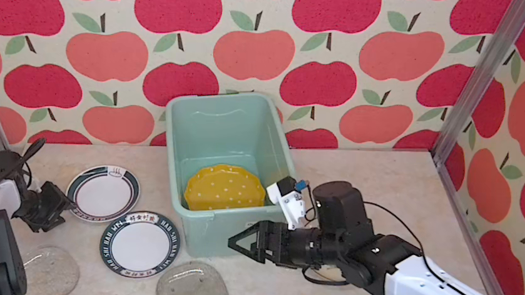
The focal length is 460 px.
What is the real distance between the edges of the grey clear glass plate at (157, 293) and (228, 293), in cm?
14.9
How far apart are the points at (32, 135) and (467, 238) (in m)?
1.145
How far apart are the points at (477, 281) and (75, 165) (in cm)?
98.9
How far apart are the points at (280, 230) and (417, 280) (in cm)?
21.2
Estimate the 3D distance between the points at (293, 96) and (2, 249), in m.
0.797
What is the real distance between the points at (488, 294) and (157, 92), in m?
0.874
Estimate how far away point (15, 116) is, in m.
1.184
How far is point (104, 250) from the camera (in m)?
1.021
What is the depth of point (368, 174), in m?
1.189
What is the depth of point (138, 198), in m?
1.114
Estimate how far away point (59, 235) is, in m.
1.074
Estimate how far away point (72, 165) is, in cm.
120.5
